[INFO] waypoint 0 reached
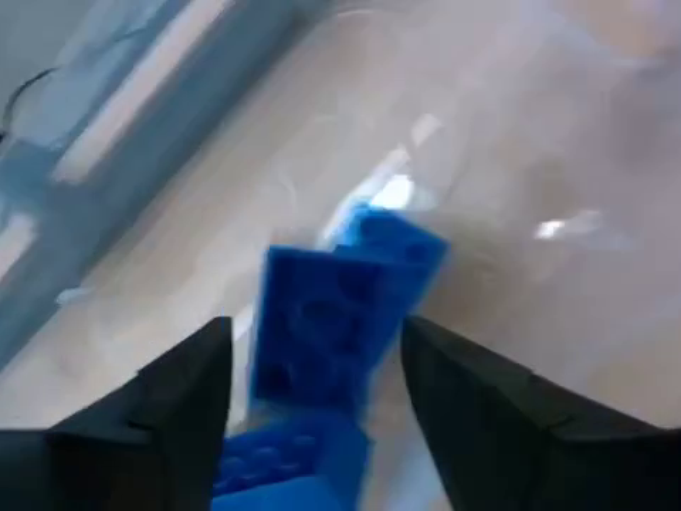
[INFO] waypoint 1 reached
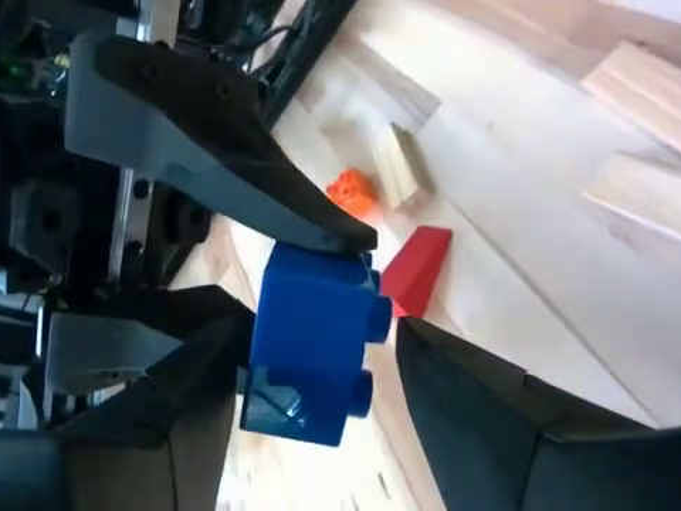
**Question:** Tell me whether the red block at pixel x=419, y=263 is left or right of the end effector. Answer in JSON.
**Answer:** {"estimate": "right"}

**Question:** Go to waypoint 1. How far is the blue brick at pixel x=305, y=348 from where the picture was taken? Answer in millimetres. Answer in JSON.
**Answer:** {"estimate_mm": 92}

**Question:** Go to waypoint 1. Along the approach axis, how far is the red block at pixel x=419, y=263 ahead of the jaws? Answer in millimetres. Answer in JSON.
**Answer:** {"estimate_mm": 172}

